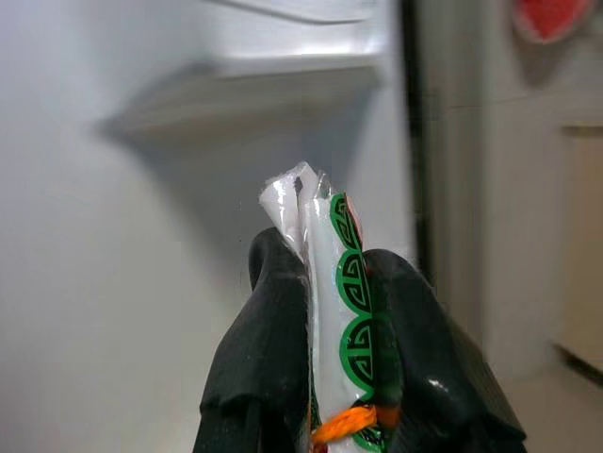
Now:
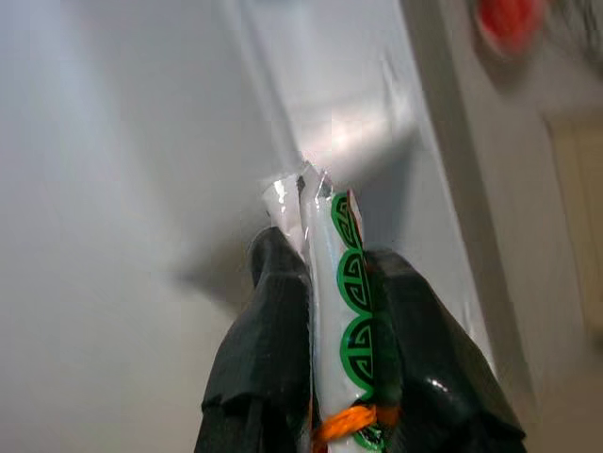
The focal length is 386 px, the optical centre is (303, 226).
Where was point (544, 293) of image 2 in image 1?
[536, 287]
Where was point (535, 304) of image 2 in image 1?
[525, 296]
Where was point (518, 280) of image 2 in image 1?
[514, 269]
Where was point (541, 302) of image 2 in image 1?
[531, 295]
